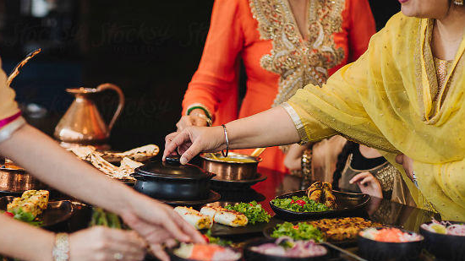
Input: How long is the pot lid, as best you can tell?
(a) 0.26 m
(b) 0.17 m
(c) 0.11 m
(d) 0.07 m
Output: b
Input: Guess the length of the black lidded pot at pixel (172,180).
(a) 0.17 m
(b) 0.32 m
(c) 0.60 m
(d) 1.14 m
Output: a
